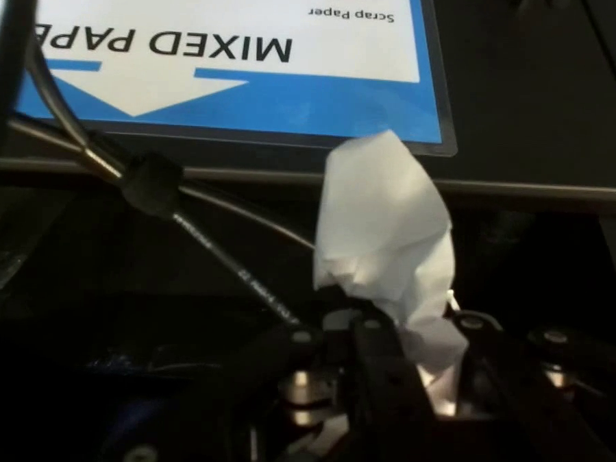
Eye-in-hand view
Point x=122, y=66 lies at roughly 0.243 metres from the camera.
distance from point x=226, y=406 to the crumpled tissue seen at x=386, y=216 is roughly 0.068 metres
Point x=151, y=38 lies at roughly 0.255 metres from the camera.
The crumpled tissue seen at x=386, y=216 has a depth from the camera of 0.138 metres.
